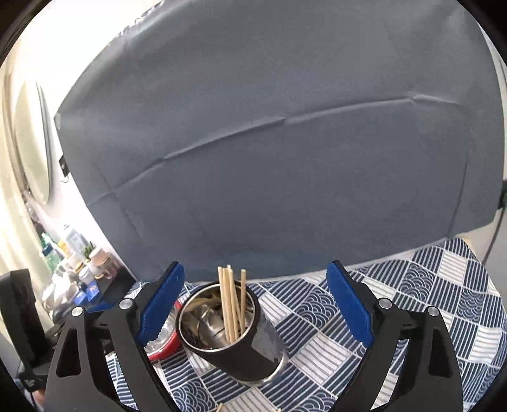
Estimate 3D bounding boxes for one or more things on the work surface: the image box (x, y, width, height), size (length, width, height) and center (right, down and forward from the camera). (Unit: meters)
black cylindrical container: [176, 282, 112, 104]; [0.109, 0.097, 0.161]; [-0.020, 0.197, 0.227] m

